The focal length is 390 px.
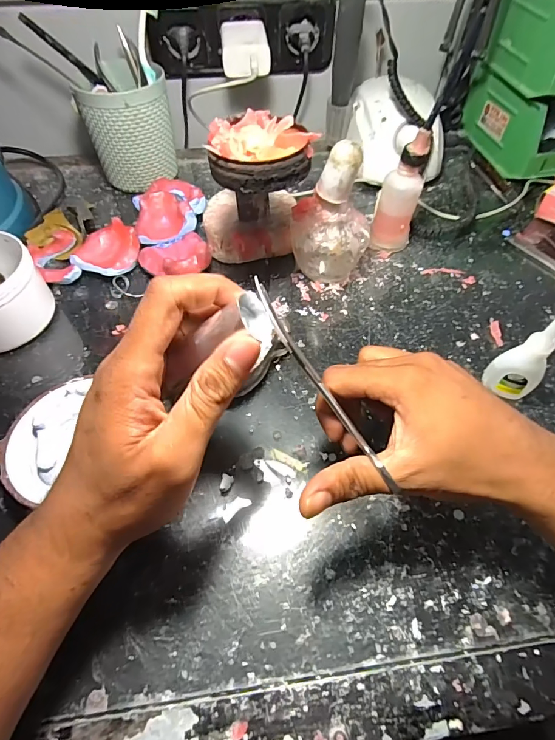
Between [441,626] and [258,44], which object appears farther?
[258,44]

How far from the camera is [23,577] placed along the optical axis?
6.84 inches

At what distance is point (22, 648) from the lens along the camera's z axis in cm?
16.8

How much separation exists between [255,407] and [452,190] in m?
0.393

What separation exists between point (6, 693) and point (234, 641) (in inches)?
4.29

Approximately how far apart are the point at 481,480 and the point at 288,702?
0.157m

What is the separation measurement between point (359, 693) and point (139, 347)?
0.216m

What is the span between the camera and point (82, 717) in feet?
0.677

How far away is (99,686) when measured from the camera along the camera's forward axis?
214 millimetres

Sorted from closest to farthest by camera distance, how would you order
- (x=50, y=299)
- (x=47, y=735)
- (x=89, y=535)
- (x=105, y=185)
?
(x=89, y=535), (x=47, y=735), (x=50, y=299), (x=105, y=185)

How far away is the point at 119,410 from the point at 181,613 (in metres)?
0.141

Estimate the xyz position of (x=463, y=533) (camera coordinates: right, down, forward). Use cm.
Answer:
(12.2, 10.8, 25.9)

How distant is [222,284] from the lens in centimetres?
19.0

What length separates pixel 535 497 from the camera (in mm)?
200

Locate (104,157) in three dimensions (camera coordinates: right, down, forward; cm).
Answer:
(-19.8, -24.2, 45.0)

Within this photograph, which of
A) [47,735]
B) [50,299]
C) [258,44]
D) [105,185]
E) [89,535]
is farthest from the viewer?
[105,185]

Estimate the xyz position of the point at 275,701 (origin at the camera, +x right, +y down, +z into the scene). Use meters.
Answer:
(-0.001, 0.178, 0.211)

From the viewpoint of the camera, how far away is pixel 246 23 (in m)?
0.460

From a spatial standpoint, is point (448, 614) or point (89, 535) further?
point (448, 614)

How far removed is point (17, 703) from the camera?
17.7 cm

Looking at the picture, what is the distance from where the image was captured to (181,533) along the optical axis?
0.258 m

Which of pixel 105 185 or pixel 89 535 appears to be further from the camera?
pixel 105 185

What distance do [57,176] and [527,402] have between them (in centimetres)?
58.6
